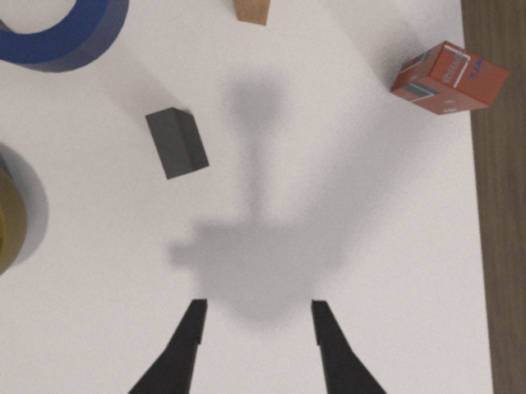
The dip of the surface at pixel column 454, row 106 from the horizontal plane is 90 degrees.
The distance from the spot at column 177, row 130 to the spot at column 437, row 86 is 0.141 m.
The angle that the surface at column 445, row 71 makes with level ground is 0 degrees.
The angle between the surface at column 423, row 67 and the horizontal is 90 degrees.
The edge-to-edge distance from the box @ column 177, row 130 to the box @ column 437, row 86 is 0.131 m.
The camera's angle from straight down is 9 degrees.
